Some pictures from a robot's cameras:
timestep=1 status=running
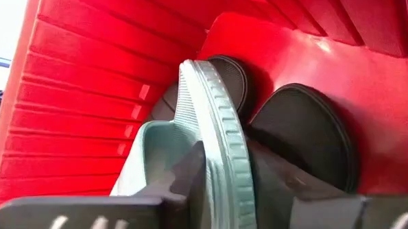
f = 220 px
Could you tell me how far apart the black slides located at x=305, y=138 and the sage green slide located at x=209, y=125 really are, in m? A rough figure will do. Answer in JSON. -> {"result_m": 0.10}
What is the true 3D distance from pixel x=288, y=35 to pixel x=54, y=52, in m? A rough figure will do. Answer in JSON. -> {"result_m": 0.25}
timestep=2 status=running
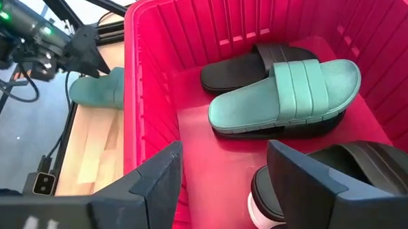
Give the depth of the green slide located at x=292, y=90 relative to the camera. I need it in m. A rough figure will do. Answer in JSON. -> {"result_m": 0.35}
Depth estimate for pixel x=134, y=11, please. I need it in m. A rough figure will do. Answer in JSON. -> {"result_m": 0.40}
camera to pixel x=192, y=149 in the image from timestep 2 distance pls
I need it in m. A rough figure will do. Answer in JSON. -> {"result_m": 0.47}
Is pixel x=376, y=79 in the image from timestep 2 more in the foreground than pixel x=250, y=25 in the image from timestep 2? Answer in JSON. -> {"result": true}
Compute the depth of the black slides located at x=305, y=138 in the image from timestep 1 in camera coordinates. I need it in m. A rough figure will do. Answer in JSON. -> {"result_m": 0.17}
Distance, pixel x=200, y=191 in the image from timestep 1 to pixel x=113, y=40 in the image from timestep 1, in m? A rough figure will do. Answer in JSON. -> {"result_m": 0.24}
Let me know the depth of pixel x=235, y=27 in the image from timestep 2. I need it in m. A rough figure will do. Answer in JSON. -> {"result_m": 0.49}
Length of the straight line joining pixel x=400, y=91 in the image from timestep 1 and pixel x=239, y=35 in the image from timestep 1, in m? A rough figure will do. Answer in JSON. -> {"result_m": 0.17}
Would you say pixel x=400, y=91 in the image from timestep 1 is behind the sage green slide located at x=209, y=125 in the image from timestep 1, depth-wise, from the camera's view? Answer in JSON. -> {"result": true}
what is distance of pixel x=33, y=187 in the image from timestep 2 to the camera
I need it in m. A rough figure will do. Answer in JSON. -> {"result_m": 0.45}
